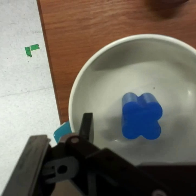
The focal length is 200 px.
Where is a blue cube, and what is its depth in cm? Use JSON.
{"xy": [141, 120], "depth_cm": 18.2}
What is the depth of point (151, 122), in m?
0.182
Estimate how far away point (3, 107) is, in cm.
100.9
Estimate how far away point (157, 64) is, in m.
0.202
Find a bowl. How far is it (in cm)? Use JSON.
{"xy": [107, 84], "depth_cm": 21.5}
